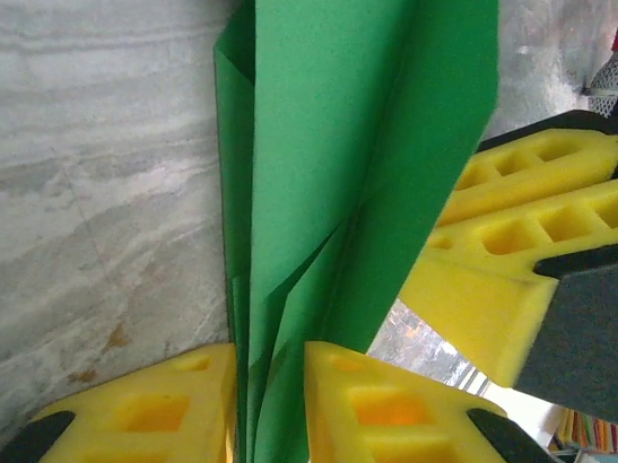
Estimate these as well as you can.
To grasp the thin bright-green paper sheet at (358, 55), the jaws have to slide right.
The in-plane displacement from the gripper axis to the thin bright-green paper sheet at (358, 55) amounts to 1.6 centimetres to the right and 6.1 centimetres up.
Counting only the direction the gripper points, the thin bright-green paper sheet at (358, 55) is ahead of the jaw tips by 1.5 centimetres.
